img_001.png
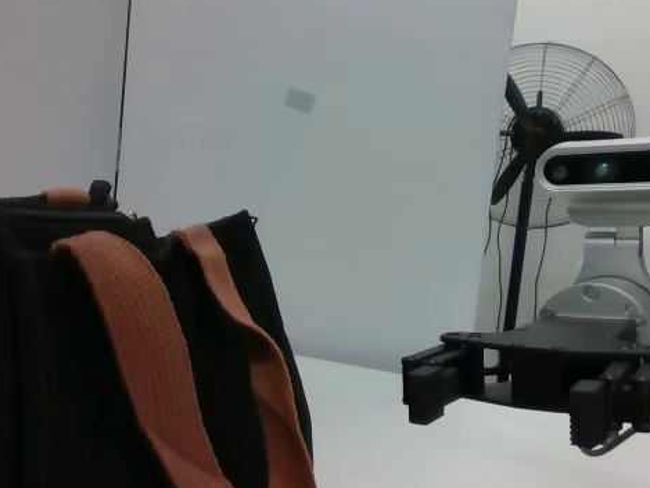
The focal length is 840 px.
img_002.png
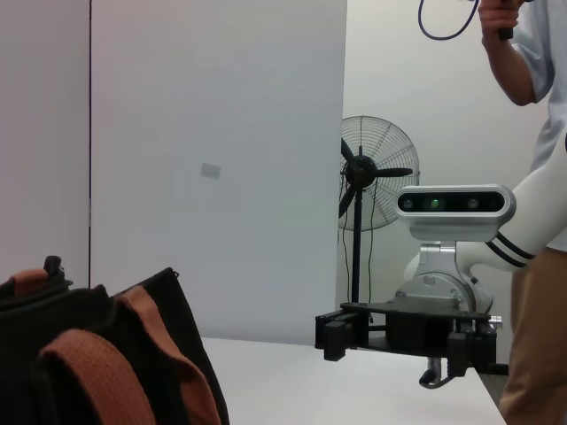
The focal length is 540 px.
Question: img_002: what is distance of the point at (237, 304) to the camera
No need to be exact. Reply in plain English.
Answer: The estimated depth of the point at (237, 304) from the camera is 85 cm.

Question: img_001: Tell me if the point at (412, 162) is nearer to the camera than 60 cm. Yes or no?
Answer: No.

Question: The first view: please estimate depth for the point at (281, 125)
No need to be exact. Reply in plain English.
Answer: Seen from the camera, the point at (281, 125) lies at a depth of 86 cm.

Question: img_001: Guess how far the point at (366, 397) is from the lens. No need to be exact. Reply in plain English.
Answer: The point at (366, 397) appears at a camera distance of 76 cm.

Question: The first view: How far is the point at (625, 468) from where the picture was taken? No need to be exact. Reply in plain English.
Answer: Looking through the camera, the point at (625, 468) is about 65 cm away.

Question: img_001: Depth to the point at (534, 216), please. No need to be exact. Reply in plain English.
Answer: The distance from the camera to the point at (534, 216) is 283 cm.

